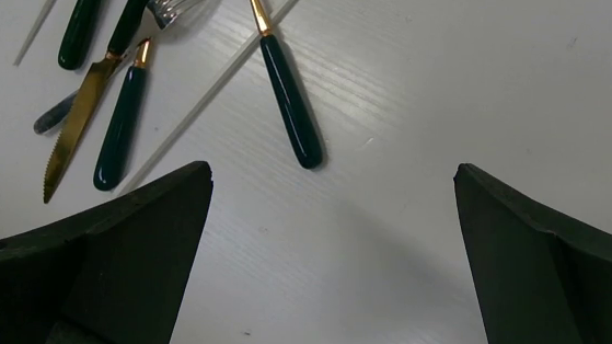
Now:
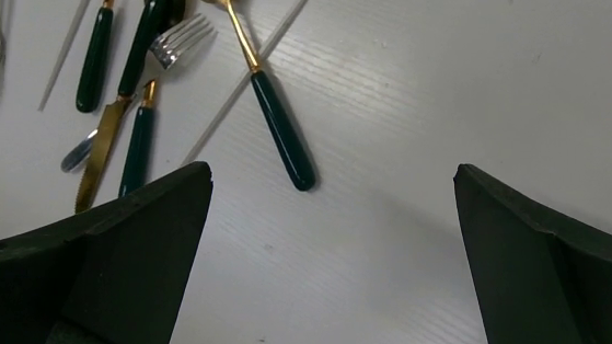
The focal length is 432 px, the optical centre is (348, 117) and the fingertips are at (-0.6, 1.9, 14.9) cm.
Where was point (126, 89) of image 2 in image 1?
[117, 47]
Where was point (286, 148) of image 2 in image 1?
[292, 120]
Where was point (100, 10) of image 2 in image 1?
out of view
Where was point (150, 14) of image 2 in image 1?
out of view
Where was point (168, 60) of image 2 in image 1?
[166, 18]
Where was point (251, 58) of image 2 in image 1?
[261, 21]
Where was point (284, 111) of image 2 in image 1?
[293, 80]
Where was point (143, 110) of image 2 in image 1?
[134, 71]
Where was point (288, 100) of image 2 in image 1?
[298, 69]
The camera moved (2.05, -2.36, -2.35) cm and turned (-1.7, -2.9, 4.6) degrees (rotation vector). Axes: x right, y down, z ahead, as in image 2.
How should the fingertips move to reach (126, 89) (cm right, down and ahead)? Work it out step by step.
In image 1: (117, 47)
Lens distortion: small
With the camera's turn undone = (117, 47) rotated by (1.7, 2.9, -4.6) degrees = (138, 53)
Shift in y = 53 - 89 = -36 px
Pixels from centre = 53 - 117 = -64 px
Depth = (focal length * move down - pixels from centre * move ahead) / shift = (432 * (-2.36) - (-64) * (-2.35)) / (-36) = (-1019.52 - 150.4) / (-36) = -1169.92 / (-36) = 32.5 cm
Right of the camera ~ -16.9 cm
Down from the camera ~ -2.1 cm
Offset = (right, down, depth) - fingertips = (-16.9, -2.1, 32.5) - (-0.6, 1.9, 14.9) = (-16.3, -4.0, 17.6) cm
Would closing now pinch that exact spot? no
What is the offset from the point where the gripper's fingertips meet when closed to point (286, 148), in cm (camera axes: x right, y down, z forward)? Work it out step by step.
In image 1: (292, 120)
Lens distortion: small
With the camera's turn undone = (292, 120) rotated by (1.7, 2.9, -4.6) degrees = (314, 111)
Shift in y = 111 - 148 = -37 px
Pixels from centre = 111 - 117 = -6 px
Depth = (focal length * move down - pixels from centre * move ahead) / shift = (432 * (-2.36) - (-6) * (-2.35)) / (-37) = (-1019.52 - 14.1) / (-37) = -1033.62 / (-37) = 27.9 cm
Right of the camera = (x - centre x) * depth / focal length = (286 - 348) * 27.9 / 432 = -4.0 cm
Down from the camera = (y - centre y) * depth / focal length = (148 - 117) * 27.9 / 432 = 2.0 cm
Offset = (right, down, depth) - fingertips = (-4.0, 2.0, 27.9) - (-0.6, 1.9, 14.9) = (-3.4, 0.1, 13.0) cm
Would closing now pinch that exact spot? no
